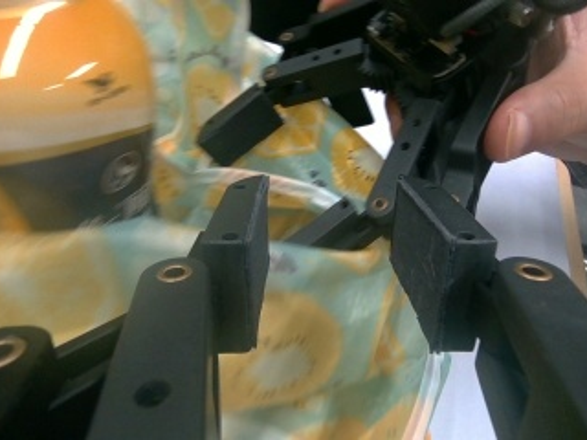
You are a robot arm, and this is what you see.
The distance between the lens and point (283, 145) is 195 mm.
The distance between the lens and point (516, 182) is 299 mm.
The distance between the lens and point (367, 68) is 166 mm.
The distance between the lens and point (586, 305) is 64 mm.
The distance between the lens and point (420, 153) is 137 mm.
